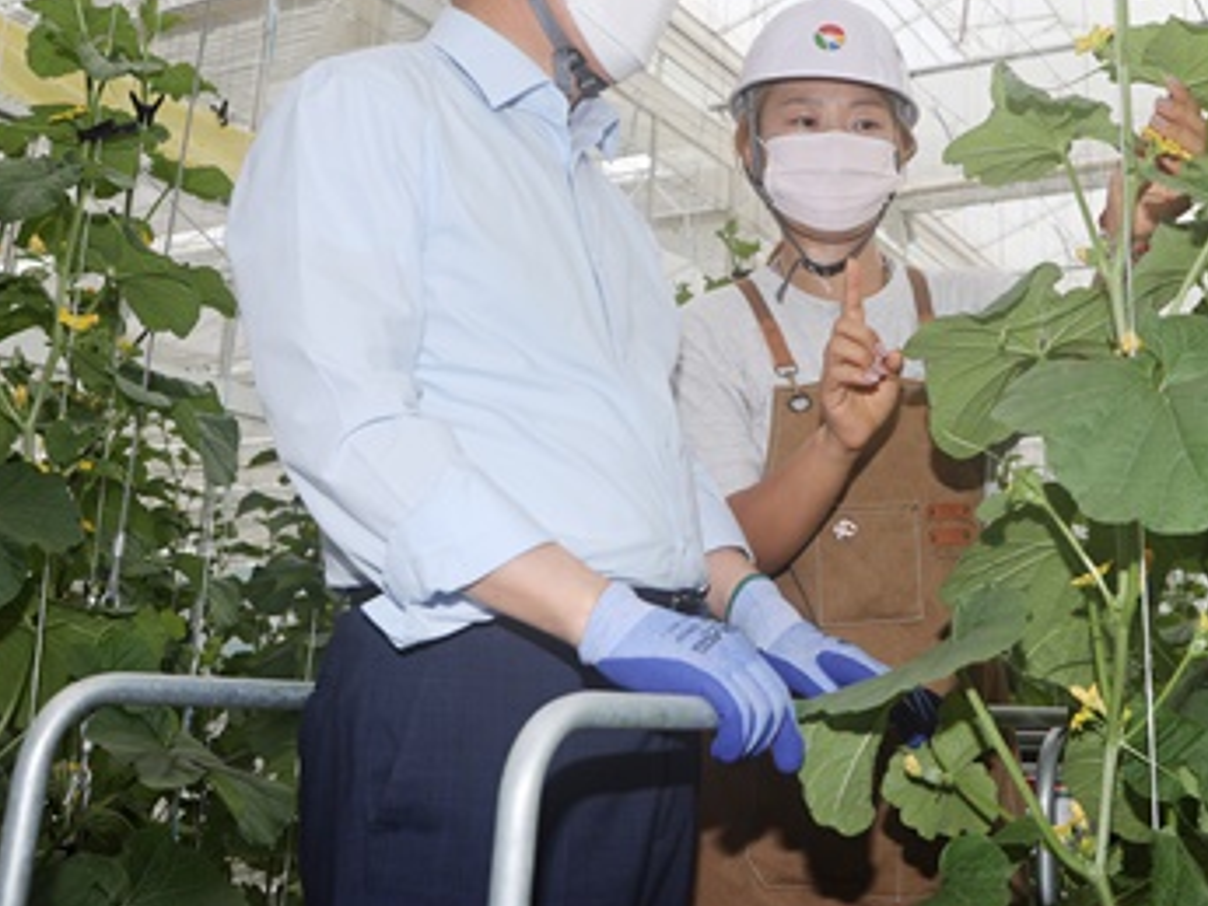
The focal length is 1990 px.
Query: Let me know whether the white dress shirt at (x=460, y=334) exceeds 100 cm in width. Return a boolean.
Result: false
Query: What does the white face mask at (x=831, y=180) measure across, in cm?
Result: 16.6 cm
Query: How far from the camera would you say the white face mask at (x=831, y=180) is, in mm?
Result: 2468 mm
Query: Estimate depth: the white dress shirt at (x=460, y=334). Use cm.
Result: 171.7 cm
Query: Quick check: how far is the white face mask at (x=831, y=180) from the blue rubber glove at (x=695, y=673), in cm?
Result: 102.2 cm
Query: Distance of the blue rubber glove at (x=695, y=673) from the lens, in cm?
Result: 156.9 cm
